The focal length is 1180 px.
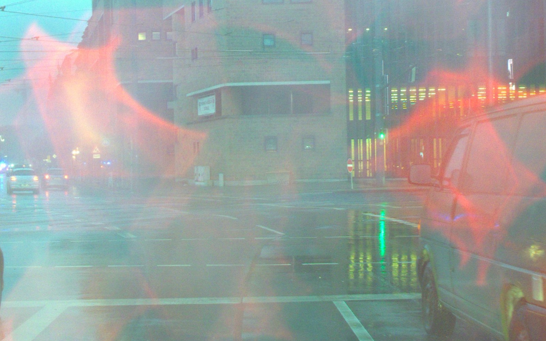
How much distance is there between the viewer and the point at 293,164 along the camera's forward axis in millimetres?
75302

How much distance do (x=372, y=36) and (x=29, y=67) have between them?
5699 cm

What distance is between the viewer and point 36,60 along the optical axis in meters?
19.3

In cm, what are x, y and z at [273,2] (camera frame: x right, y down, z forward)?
(2, -1064, 7531)

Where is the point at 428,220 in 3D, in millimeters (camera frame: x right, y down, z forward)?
(820, 265, 6246)

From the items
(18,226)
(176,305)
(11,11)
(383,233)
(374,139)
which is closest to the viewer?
(383,233)

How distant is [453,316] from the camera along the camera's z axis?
20.2 ft

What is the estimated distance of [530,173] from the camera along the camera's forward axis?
20.5 ft

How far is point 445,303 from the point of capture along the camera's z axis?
617cm

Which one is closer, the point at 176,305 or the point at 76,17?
the point at 176,305

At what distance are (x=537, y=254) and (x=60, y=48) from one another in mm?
14213

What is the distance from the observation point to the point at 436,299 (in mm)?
6175

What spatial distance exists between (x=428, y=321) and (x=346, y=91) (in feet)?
228

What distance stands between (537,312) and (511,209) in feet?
1.83

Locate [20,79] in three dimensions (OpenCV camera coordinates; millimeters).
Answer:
(-4165, -1495, 19409)

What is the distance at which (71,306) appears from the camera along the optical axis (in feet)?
39.4

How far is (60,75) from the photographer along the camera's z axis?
19352 millimetres

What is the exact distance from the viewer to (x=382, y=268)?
624 centimetres

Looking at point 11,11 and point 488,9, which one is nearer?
point 11,11

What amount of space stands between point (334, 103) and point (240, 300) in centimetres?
6497

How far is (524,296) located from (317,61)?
6942 centimetres

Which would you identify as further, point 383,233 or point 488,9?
point 488,9

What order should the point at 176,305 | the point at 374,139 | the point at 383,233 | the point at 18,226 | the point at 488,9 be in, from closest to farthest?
the point at 383,233 < the point at 18,226 < the point at 176,305 < the point at 488,9 < the point at 374,139
